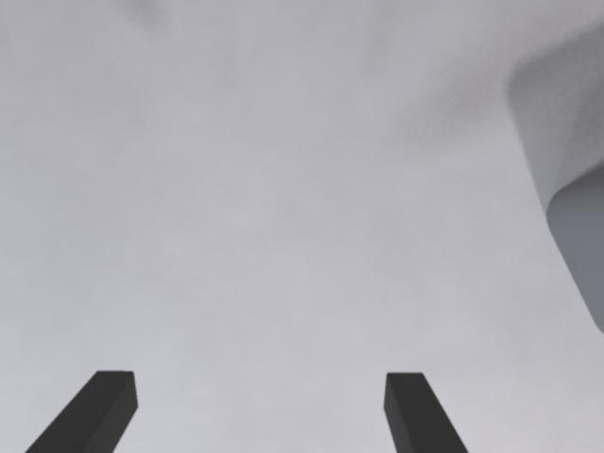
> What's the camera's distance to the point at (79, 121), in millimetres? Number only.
208
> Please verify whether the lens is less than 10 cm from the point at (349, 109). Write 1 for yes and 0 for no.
0
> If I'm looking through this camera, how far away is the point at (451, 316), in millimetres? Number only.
226
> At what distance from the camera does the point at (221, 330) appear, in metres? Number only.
0.215
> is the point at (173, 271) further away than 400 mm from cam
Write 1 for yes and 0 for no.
0
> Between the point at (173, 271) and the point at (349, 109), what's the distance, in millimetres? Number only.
140
